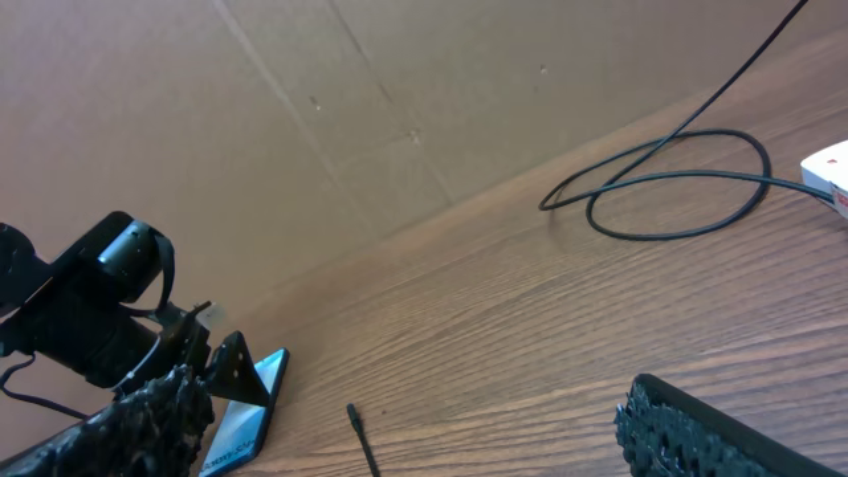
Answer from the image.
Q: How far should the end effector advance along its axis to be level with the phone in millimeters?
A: 253 mm
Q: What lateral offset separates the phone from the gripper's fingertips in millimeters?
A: Left by 188 mm
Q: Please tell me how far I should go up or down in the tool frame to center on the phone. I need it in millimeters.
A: Down by 303 mm
